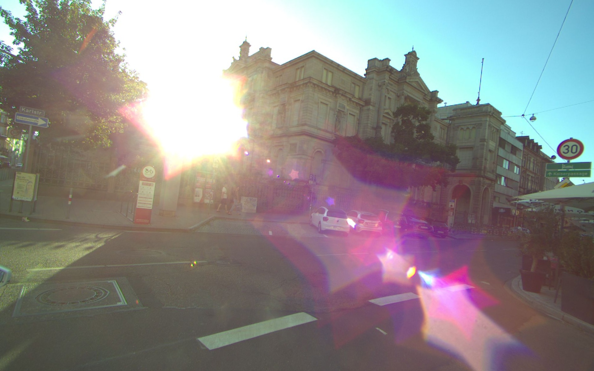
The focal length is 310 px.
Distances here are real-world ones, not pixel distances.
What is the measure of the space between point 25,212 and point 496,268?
1739 centimetres

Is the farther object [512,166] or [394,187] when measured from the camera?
[512,166]

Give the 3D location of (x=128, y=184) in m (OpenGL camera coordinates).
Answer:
(-9.77, 0.54, -17.53)

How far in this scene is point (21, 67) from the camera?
45.2ft

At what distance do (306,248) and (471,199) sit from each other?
50.8 m

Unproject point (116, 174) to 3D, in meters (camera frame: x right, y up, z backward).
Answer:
(-9.76, 0.99, -16.37)

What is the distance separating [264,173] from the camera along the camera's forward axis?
3737cm

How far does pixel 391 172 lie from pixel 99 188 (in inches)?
848

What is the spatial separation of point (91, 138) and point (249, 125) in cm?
2408

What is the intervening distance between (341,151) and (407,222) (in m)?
13.6

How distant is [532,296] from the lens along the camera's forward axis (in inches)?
297

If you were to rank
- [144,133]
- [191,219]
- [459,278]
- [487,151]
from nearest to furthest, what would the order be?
[459,278] → [191,219] → [487,151] → [144,133]

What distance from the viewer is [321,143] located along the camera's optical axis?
3360cm

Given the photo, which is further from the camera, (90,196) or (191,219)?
(90,196)

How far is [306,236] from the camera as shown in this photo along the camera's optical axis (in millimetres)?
15130

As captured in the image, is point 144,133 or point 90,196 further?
point 144,133

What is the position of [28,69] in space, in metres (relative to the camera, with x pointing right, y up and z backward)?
(-12.76, 5.67, -14.45)

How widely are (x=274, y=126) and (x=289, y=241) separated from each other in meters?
26.9

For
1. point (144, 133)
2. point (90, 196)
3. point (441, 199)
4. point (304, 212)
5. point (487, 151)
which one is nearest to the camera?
point (90, 196)

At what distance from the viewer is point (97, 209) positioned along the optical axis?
1328 centimetres

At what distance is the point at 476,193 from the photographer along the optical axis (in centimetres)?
4679

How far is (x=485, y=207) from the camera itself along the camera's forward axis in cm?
4974

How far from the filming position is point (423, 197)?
157 ft
